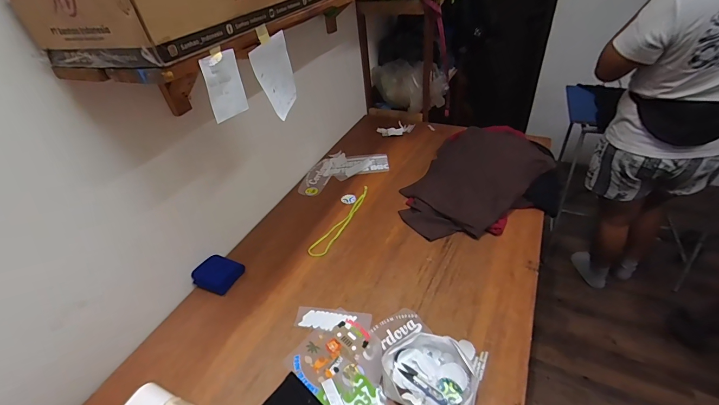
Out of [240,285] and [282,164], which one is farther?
[282,164]

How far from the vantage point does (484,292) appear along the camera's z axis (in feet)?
3.00

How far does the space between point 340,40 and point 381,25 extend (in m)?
0.29

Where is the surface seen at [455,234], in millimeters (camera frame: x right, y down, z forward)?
(305, 102, 1074)

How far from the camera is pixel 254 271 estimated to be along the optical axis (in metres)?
1.05

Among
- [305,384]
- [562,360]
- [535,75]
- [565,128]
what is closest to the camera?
[305,384]

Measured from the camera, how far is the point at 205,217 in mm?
1044

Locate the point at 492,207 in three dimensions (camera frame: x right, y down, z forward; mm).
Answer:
(430, 17, 1095)

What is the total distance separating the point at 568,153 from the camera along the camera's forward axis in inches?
82.01

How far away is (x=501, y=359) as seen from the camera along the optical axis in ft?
2.53

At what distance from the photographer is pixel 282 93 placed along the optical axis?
717 mm

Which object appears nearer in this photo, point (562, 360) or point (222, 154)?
point (222, 154)

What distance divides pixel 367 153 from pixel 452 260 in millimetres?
679

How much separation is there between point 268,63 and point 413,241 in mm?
678

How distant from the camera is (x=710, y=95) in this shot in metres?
1.10

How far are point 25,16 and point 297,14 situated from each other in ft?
1.47

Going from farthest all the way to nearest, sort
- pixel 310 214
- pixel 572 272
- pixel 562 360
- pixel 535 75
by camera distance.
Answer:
pixel 535 75 → pixel 572 272 → pixel 562 360 → pixel 310 214

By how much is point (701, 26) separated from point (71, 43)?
4.703 ft

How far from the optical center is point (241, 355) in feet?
2.76

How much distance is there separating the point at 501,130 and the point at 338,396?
3.633ft

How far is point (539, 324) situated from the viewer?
154.8 cm

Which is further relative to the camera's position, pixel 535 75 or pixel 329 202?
pixel 535 75

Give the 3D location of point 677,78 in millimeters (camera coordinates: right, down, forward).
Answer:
(978, -379, 1043)
